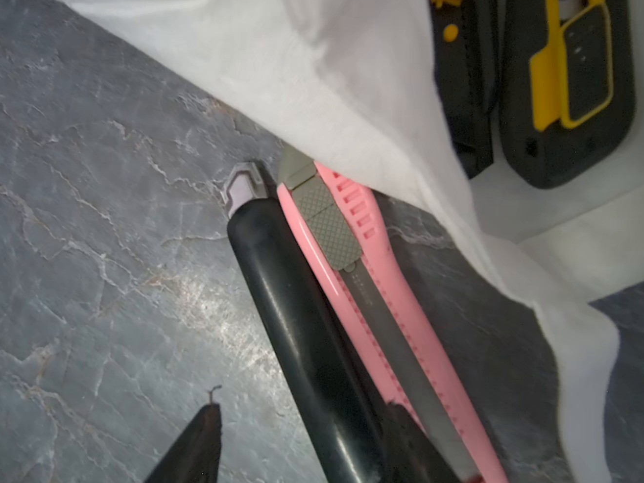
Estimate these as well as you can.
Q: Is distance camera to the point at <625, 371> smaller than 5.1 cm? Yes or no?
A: No
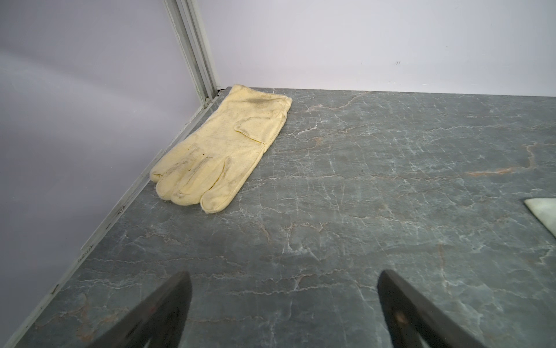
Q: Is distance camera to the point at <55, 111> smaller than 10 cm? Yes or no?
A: No
